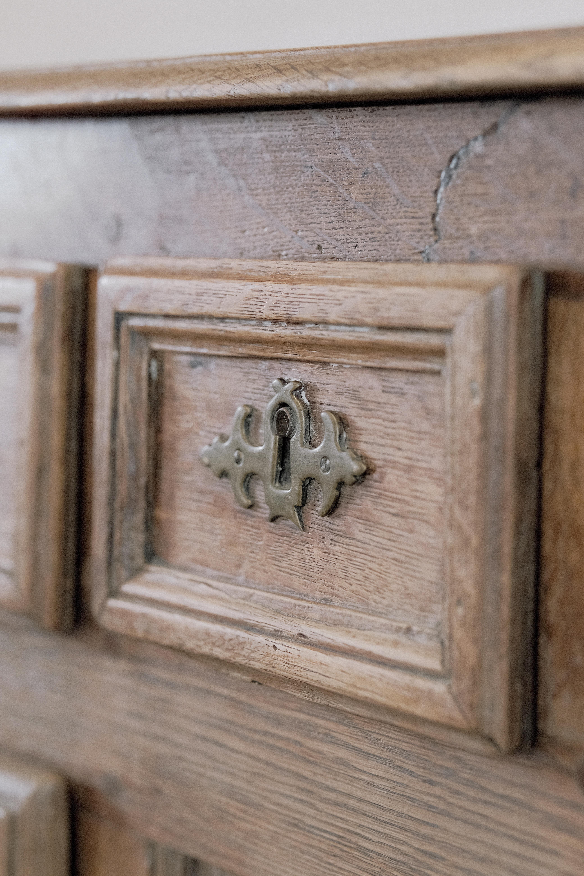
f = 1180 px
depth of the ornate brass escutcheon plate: 42.5 cm.
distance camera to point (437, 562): 39.7 cm.
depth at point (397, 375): 40.2 cm.
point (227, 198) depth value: 44.0 cm.
